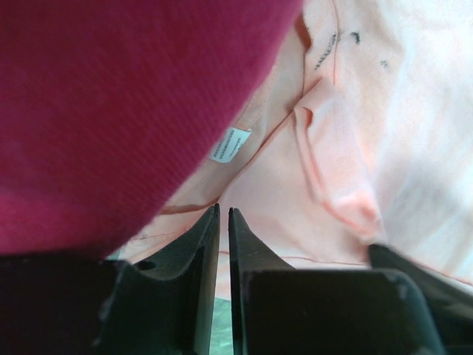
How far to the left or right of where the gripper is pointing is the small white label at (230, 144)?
right by 0.002 m

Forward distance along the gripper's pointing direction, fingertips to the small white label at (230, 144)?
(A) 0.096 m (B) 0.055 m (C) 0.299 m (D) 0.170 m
(B)

